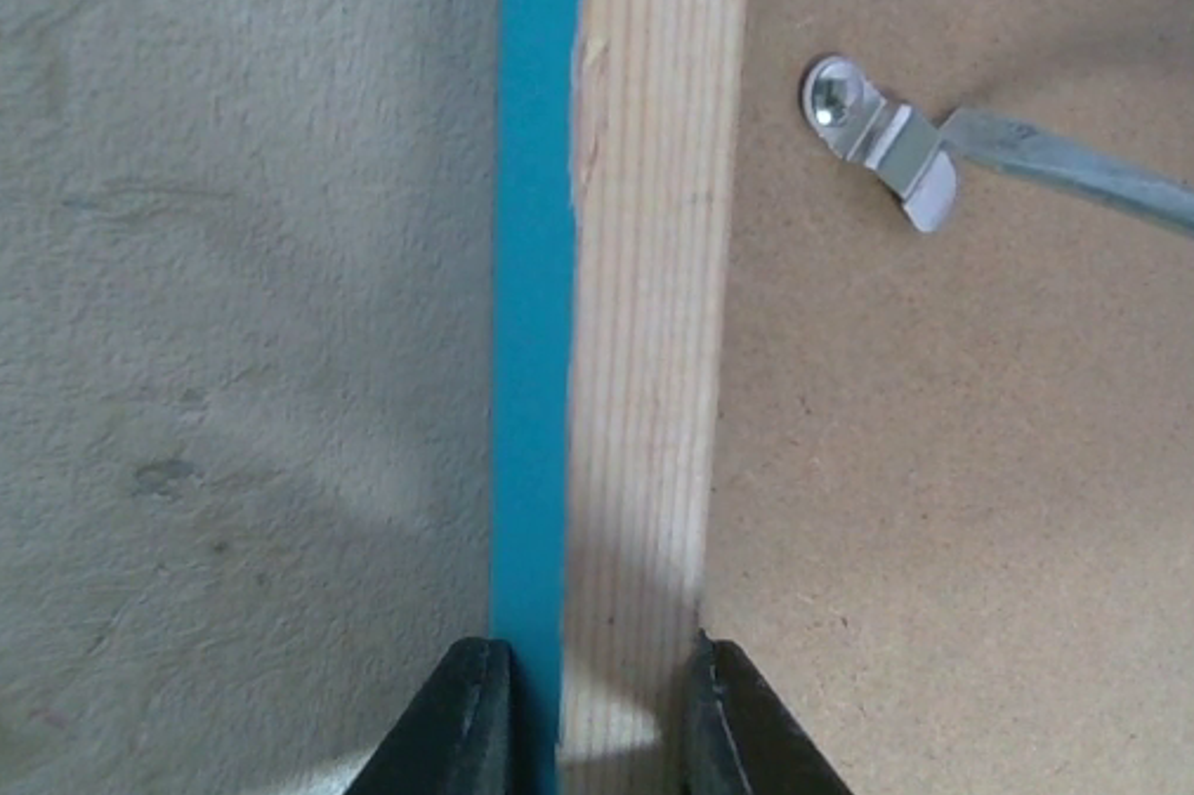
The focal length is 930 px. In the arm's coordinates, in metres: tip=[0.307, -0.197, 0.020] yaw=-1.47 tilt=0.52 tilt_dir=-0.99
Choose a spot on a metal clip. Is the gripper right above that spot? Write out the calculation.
Metal clip: pixel (878, 133)
Spot straight below the gripper: (598, 692)
Error right in the picture: about 0.037 m
Error up in the picture: about 0.057 m
Picture right, in the arm's axes = (cos(yaw), sin(yaw)) = (cos(-1.47), sin(-1.47)) = (0.101, -0.995)
Picture up, in the arm's axes = (-sin(yaw), cos(yaw)) = (0.995, 0.101)
Move = error right * picture right + error up * picture up = 0.037 * (0.101, -0.995) + 0.057 * (0.995, 0.101) = (0.060, -0.031) m
Goal = tip + move = (0.307, -0.197) + (0.060, -0.031) = (0.367, -0.228) m
Distance to move = sqrt(0.060^2 + (-0.031)^2) = 0.068 m
Lined up (within 0.02 m)? 0.068 >= 0.02, so no
